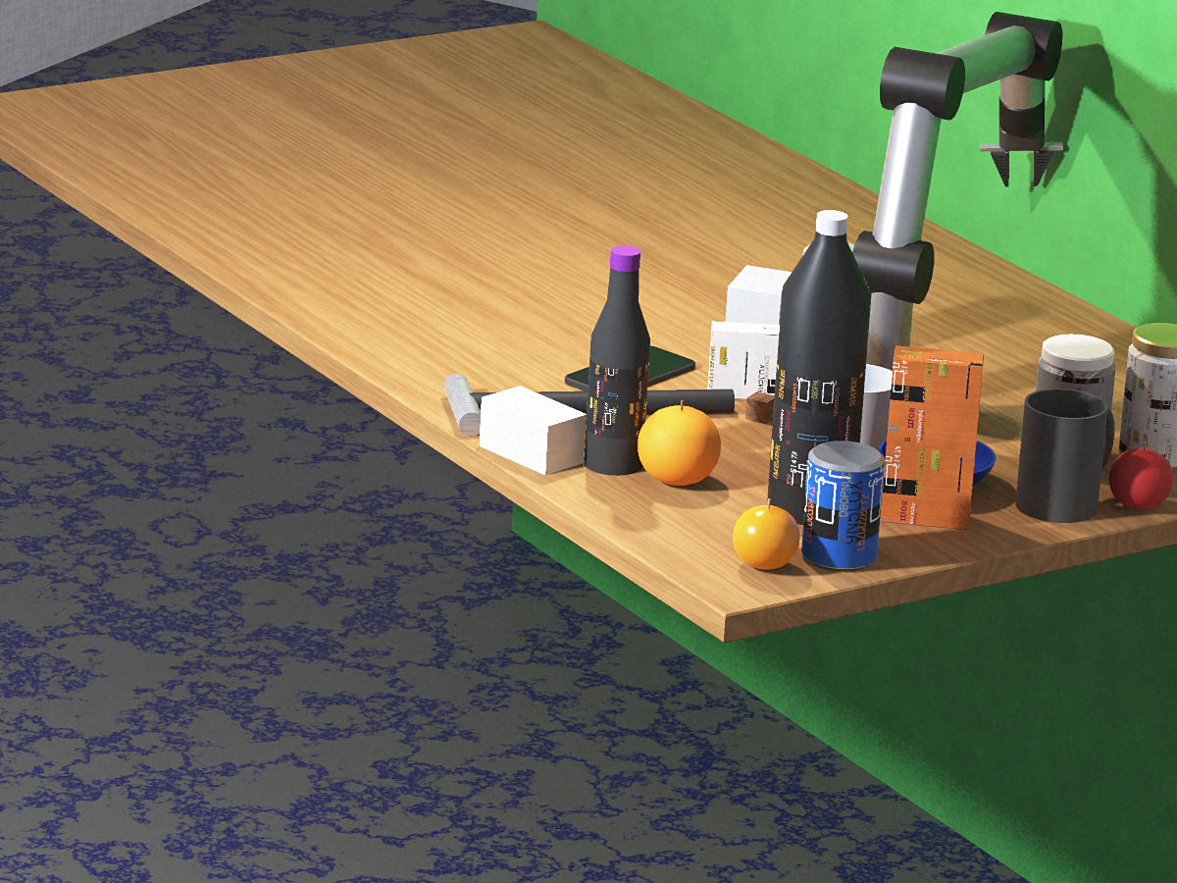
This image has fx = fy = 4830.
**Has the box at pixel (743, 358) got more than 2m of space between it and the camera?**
Yes.

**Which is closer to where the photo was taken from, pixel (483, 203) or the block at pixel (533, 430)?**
The block at pixel (533, 430).

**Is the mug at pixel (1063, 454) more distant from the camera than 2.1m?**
Yes.

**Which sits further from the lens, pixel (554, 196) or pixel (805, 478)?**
Pixel (554, 196).

